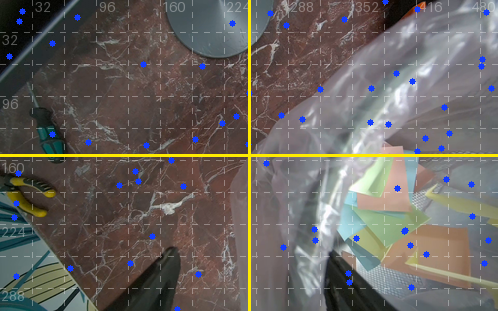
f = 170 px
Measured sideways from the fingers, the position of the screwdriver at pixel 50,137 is 0.357 m to the left.
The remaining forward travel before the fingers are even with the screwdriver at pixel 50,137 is 0.230 m.
